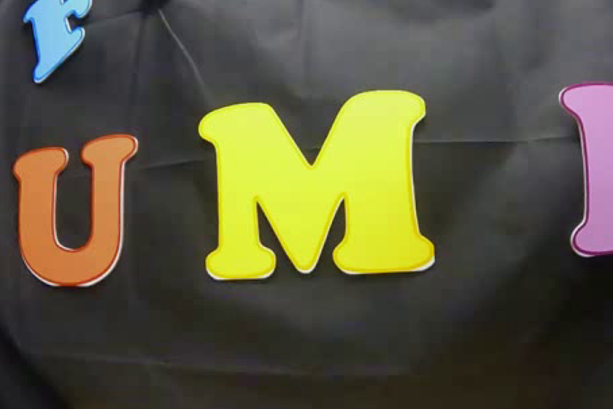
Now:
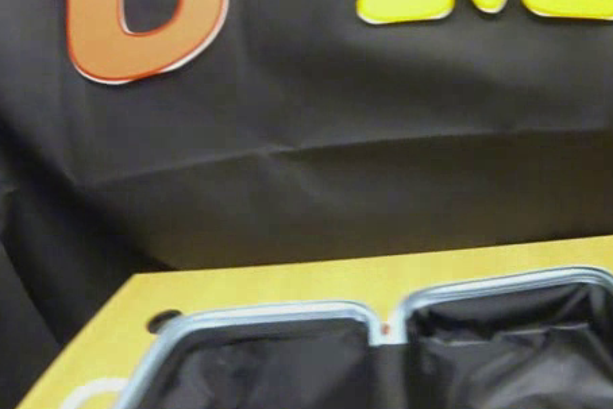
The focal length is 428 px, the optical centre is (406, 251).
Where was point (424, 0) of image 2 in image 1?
[253, 260]
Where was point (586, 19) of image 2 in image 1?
[392, 273]
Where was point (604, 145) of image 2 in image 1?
[411, 380]
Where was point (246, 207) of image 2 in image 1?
[136, 398]
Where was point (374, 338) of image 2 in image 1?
out of view
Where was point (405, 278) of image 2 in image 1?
out of view
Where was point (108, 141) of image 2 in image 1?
[46, 324]
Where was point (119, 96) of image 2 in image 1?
[52, 294]
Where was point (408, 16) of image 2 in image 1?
[242, 275]
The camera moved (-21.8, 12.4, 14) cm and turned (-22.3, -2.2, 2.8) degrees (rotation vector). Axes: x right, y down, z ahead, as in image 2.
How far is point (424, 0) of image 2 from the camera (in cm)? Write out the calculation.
Match in image 1: (253, 260)
Lens distortion: too large to triangulate
Depth by eye ~ 40.7 cm
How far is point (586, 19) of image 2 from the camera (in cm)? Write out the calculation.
Match in image 1: (392, 273)
Lens distortion: too large to triangulate
Depth by eye ~ 41.3 cm
